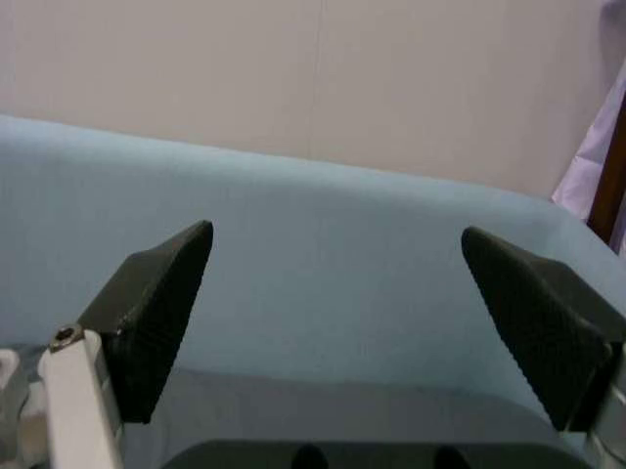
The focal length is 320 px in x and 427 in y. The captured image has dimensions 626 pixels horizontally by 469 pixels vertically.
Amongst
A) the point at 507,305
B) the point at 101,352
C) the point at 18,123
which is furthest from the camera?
the point at 18,123

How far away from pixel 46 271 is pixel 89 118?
173mm

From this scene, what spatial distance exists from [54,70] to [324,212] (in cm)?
39.8

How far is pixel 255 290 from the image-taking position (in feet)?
1.253

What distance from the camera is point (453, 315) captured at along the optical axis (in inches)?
15.98

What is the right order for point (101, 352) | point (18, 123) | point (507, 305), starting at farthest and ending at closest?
point (18, 123) > point (507, 305) > point (101, 352)

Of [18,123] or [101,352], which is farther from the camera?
[18,123]

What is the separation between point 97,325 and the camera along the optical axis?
7.4 centimetres

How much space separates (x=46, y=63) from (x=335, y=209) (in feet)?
1.378

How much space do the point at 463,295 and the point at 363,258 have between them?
0.445ft

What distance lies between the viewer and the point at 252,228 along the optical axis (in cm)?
37.0

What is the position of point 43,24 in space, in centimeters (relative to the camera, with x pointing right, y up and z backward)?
(-35.5, 21.1, -41.9)

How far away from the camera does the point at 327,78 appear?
1.485 feet

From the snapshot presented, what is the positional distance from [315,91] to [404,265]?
0.222 m

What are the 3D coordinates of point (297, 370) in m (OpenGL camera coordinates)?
(-0.016, -0.131, -0.413)

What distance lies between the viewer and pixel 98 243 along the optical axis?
1.187 feet

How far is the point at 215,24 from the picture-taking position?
431 mm

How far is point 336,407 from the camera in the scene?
1.338 ft

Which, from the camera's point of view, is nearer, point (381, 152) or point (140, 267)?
point (140, 267)

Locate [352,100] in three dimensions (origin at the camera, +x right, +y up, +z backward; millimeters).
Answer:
(61, 148, -460)

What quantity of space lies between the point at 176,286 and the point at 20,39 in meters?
0.520

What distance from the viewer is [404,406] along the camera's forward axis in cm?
41.8
